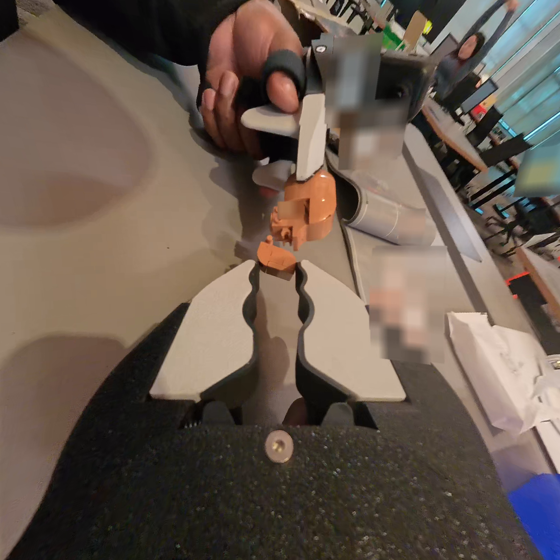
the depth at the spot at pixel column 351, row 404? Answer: 6.3 cm
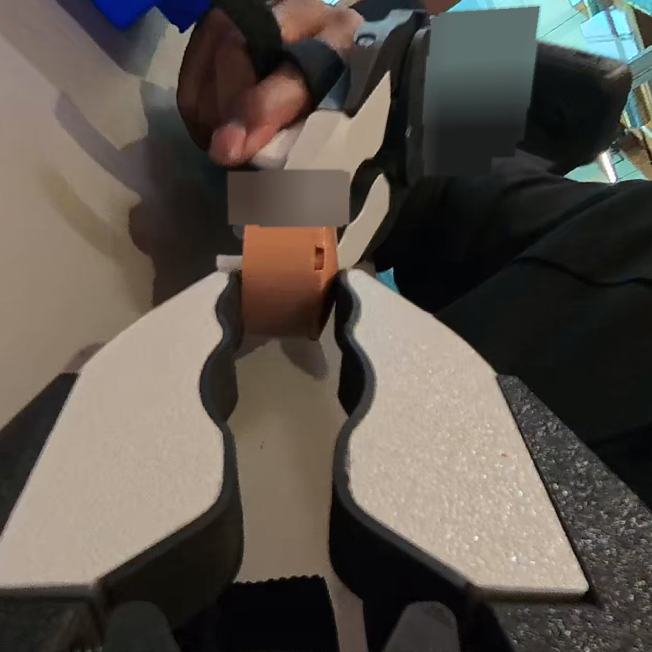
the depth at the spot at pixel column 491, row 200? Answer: 44.2 cm
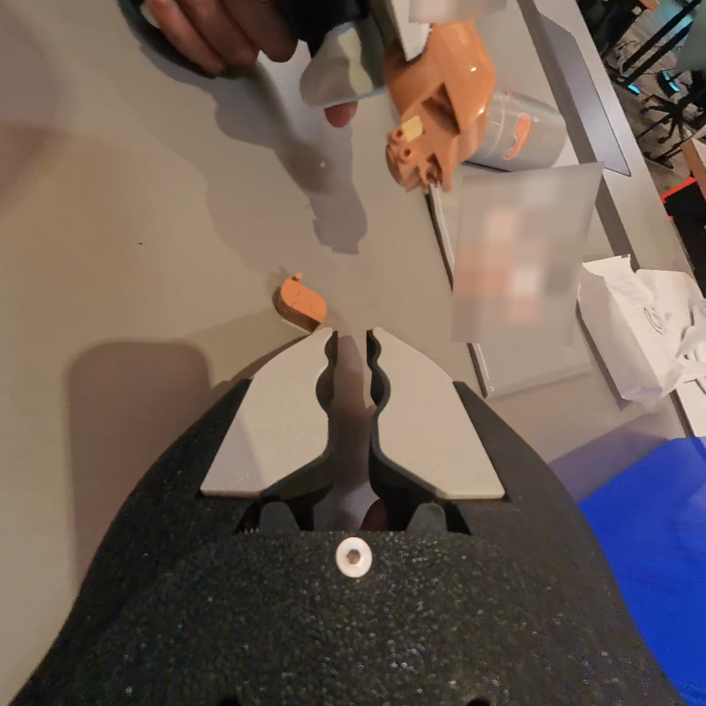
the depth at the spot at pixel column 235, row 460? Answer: 6.9 cm
